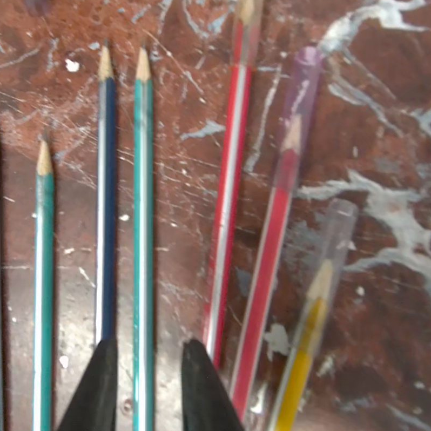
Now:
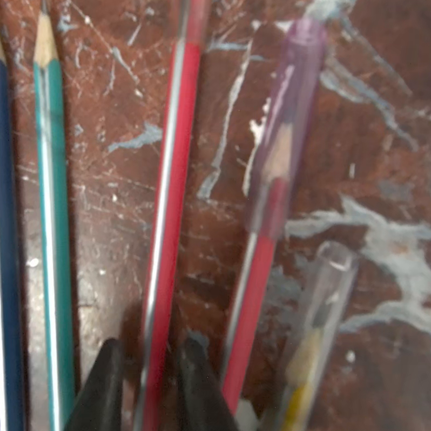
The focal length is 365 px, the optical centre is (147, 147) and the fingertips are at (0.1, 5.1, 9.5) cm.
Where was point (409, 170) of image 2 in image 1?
[397, 151]
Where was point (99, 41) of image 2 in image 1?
[176, 67]
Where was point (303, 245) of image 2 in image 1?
[321, 205]
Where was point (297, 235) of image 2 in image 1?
[316, 198]
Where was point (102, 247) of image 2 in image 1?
[174, 207]
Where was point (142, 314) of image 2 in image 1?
[202, 256]
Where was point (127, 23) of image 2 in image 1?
[195, 55]
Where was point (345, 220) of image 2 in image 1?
[351, 187]
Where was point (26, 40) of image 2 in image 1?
[127, 67]
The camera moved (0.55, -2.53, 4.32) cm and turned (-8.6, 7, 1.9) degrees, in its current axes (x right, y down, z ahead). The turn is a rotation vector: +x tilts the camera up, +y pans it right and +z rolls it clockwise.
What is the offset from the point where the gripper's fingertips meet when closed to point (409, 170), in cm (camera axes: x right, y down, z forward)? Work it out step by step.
Match in image 1: (397, 151)
Lens distortion: small
Without the rotation = (397, 151) rotated by (8.6, -7, -1.9) degrees = (338, 90)
Disparity in y = 90 - 170 = -80 px
Pixels from centre = 90 - 147 = -57 px
Depth = (focal length * move down - pixels from centre * move ahead) / disparity = (365 * (-2.53) - (-57) * 4.32) / (-80) = (-923.45 - (-246.24)) / (-80) = -677.21 / (-80) = 8.5 cm
Right of the camera = (x - centre x) * depth / focal length = (409 - 147) * 8.5 / 365 = 6.1 cm
Down from the camera = (y - centre y) * depth / focal length = (170 - 147) * 8.5 / 365 = 0.5 cm
Offset = (right, down, depth) - fingertips = (6.1, 0.5, 8.5) - (0.1, 5.1, 9.5) = (6.0, -4.6, -1.0) cm
Between the fingers? no
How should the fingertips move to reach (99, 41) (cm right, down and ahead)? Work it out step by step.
Match in image 1: (176, 67)
Lens distortion: small
Without the rotation = (176, 67) rotated by (8.6, -7, -1.9) degrees = (128, 7)
Disparity in y = 7 - 41 = -34 px
Pixels from centre = 7 - 147 = -140 px
Depth = (focal length * move down - pixels from centre * move ahead) / disparity = (365 * (-2.53) - (-140) * 4.32) / (-34) = (-923.45 - (-604.8)) / (-34) = -318.65 / (-34) = 9.4 cm
Right of the camera: about -1.2 cm
Down from the camera: about -2.5 cm
Offset = (right, down, depth) - fingertips = (-1.2, -2.5, 9.4) - (0.1, 5.1, 9.5) = (-1.3, -7.6, -0.1) cm
Between the fingers? no
